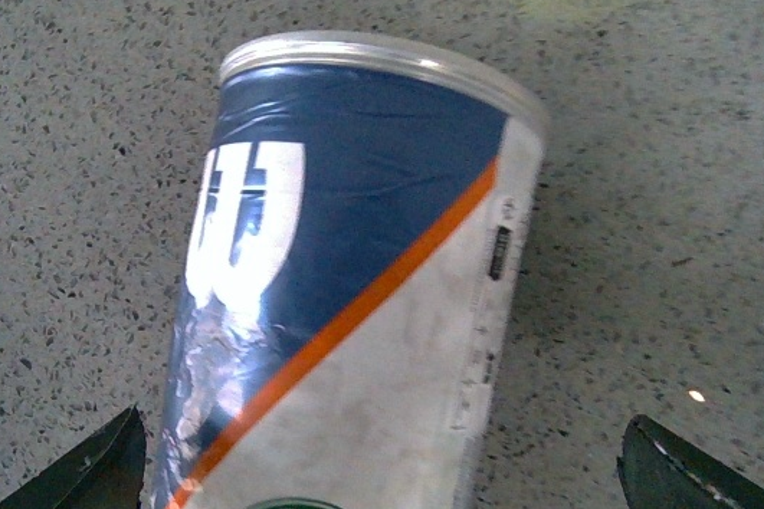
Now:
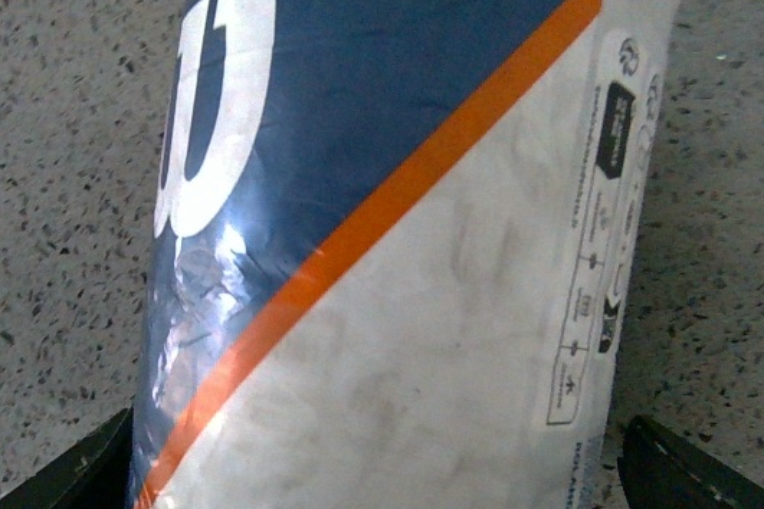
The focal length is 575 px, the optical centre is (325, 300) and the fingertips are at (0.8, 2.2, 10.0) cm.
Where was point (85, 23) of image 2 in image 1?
[87, 116]
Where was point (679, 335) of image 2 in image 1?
[543, 355]
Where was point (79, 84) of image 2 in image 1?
[82, 163]
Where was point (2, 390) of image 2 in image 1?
[22, 405]
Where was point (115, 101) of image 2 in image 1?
[111, 177]
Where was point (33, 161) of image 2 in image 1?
[46, 224]
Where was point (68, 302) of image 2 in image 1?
[75, 335]
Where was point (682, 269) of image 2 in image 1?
[545, 306]
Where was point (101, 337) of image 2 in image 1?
[101, 362]
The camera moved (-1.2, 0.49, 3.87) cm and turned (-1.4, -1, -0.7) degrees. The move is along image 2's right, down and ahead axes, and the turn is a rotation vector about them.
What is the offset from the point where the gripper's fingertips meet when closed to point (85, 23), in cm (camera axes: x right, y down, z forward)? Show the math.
Same point in image 1: (87, 116)
Lens distortion: small
Corrected for the turn = (87, 116) rotated by (1.4, 1, 0.7) degrees = (99, 99)
Disparity in y = 99 − 23 = 76 px
Pixels from centre = 99 − 300 = -201 px
Depth = (focal length × move down − pixels from centre × move ahead) ÷ disparity = (575 × 0.49 − (-201) × 3.87) ÷ 76 = (281.75 − (-777.87)) ÷ 76 = 1059.62 ÷ 76 = 13.9 cm
Right of the camera = (x − centre x) × depth ÷ focal length = (85 − 325) × 13.9 ÷ 575 = -5.8 cm
Down from the camera = (y − centre y) × depth ÷ focal length = (23 − 300) × 13.9 ÷ 575 = -6.7 cm
From the fingertips = (right, down, depth) − fingertips = (-5.8, -6.7, 13.9) − (0.8, 2.2, 10.0) = (-6.6, -8.9, 3.9) cm
Between the fingers? no
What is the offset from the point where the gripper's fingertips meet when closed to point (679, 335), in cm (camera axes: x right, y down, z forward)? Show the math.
Same point in image 1: (543, 355)
Lens distortion: small
Corrected for the turn = (543, 355) rotated by (1.4, 1, 0.7) degrees = (553, 344)
Disparity in x = 553 − 679 = -126 px
Pixels from centre = 553 − 325 = 228 px
Depth = (focal length × move right − pixels from centre × move ahead) ÷ disparity = (575 × (-1.2) − 228 × 3.87) ÷ (-126) = (-690 − 882.36) ÷ (-126) = -1572.36 ÷ (-126) = 12.5 cm
Right of the camera = (x − centre x) × depth ÷ focal length = (679 − 325) × 12.5 ÷ 575 = 7.7 cm
Down from the camera = (y − centre y) × depth ÷ focal length = (335 − 300) × 12.5 ÷ 575 = 0.8 cm
From the fingertips = (right, down, depth) − fingertips = (7.7, 0.8, 12.5) − (0.8, 2.2, 10.0) = (6.9, -1.4, 2.5) cm
Between the fingers? no
